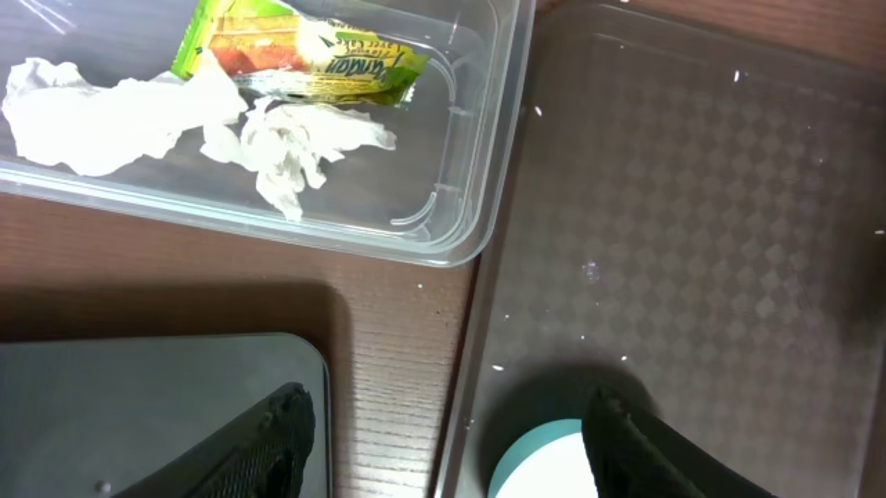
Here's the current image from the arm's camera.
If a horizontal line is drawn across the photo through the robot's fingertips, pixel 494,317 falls above it.
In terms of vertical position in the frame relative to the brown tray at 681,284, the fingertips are further down.
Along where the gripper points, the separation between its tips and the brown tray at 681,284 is 7.0 in.
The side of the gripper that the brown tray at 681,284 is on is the right.
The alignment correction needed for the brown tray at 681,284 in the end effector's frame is 6.0 in to the right and 2.9 in down.
